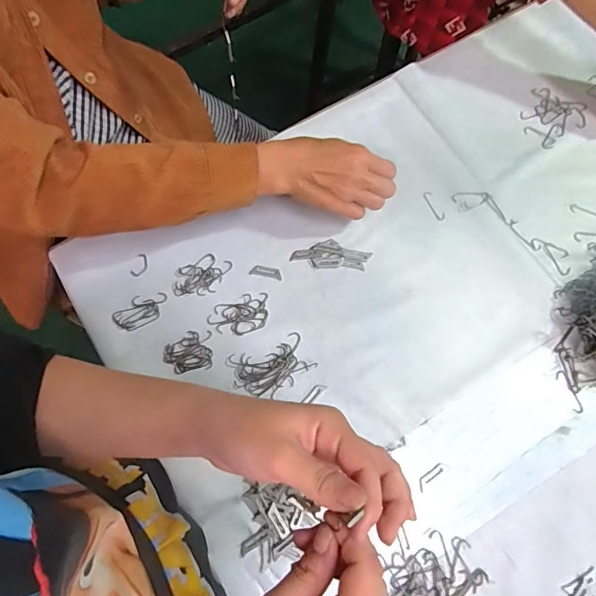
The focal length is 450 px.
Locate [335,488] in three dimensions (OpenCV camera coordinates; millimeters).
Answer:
(19, 95, 224)

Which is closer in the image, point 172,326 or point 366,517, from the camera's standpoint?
point 366,517

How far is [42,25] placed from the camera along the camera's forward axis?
44.0 cm

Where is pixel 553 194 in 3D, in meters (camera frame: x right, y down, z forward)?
(0.309, -0.125, 0.543)

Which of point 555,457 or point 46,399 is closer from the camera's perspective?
point 46,399

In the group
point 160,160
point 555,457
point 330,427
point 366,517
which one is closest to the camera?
point 366,517

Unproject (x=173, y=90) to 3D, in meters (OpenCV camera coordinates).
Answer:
(-0.187, -0.311, 0.672)

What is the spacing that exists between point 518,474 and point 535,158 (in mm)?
375

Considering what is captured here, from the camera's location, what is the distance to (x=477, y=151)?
557mm

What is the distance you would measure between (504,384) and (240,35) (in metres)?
1.65

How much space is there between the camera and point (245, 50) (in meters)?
1.70

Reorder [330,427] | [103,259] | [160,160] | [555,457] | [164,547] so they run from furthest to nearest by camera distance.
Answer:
[103,259], [555,457], [160,160], [164,547], [330,427]

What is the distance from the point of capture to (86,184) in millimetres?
387

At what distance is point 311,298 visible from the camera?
1.597 ft

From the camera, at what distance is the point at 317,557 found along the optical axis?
0.23 m

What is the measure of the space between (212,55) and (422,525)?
149.0 cm

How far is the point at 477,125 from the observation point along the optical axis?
570mm

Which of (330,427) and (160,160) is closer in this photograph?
(330,427)

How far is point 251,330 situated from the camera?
18.70 inches

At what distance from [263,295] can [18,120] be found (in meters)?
0.27

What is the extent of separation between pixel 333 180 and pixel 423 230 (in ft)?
0.44

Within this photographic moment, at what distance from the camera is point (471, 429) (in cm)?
45.1

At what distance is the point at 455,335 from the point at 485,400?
72mm
